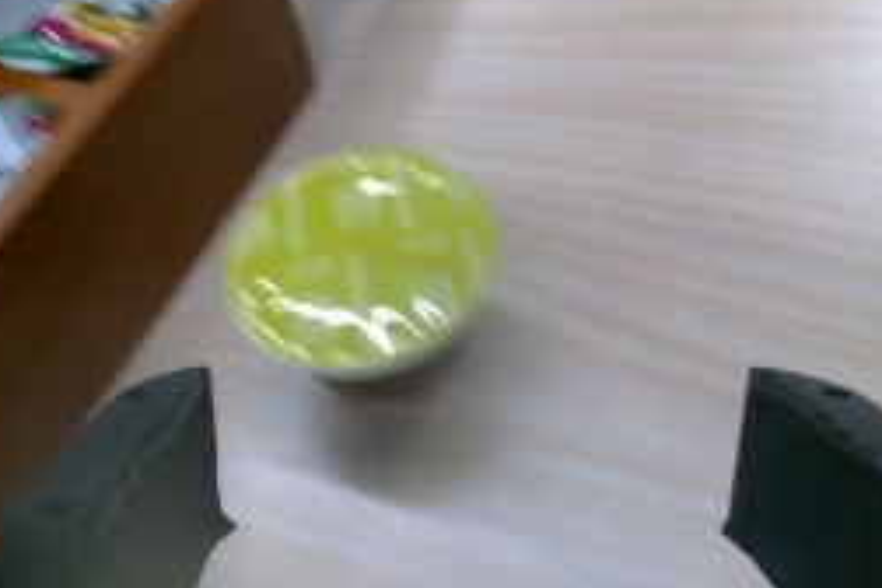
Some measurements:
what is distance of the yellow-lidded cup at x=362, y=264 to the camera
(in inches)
Roughly 5.8 in
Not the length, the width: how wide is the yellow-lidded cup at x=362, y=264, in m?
Roughly 0.053 m
